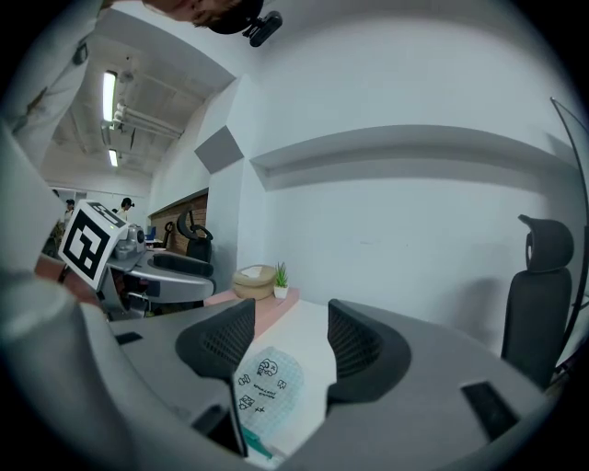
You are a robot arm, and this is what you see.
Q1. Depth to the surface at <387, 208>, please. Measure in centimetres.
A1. 50.2 cm.

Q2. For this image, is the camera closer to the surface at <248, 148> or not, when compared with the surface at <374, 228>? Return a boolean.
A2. false

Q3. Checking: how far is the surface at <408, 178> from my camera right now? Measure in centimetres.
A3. Close to 45.5 cm.

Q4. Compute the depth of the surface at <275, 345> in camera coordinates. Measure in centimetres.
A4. Looks like 32.1 cm.

